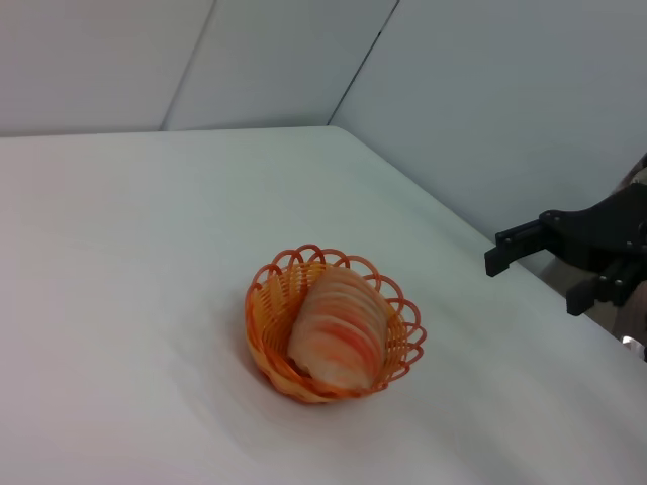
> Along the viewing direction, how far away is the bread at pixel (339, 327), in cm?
I'd say 44.0 centimeters.
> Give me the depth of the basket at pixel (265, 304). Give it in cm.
46.0 centimeters from the camera.
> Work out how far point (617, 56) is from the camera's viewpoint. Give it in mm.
About 785 millimeters from the camera.
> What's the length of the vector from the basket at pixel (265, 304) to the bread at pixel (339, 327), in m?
About 0.060 meters.
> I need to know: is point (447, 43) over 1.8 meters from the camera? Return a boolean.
False
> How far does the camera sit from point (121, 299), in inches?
I'd say 16.9 inches.
